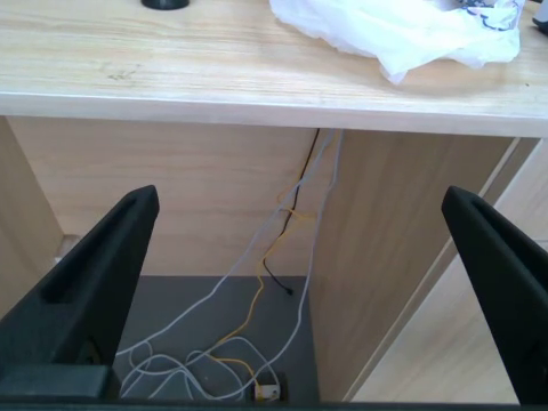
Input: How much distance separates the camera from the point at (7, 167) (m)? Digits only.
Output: 0.80
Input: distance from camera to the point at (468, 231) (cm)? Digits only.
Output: 12
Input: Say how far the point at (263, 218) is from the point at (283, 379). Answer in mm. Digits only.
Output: 454
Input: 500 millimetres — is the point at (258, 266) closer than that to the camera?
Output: no
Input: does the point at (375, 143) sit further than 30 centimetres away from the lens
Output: yes
